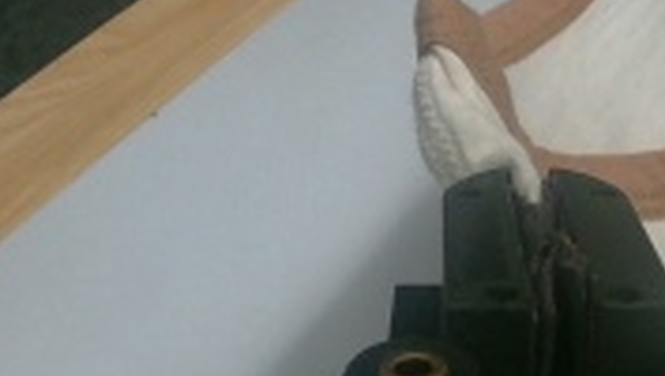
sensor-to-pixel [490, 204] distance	10.0 cm
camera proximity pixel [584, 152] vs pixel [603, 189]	pixel [603, 189]
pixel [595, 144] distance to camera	15.7 cm
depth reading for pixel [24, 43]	152.7 cm
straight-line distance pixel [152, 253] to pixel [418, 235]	10.6 cm
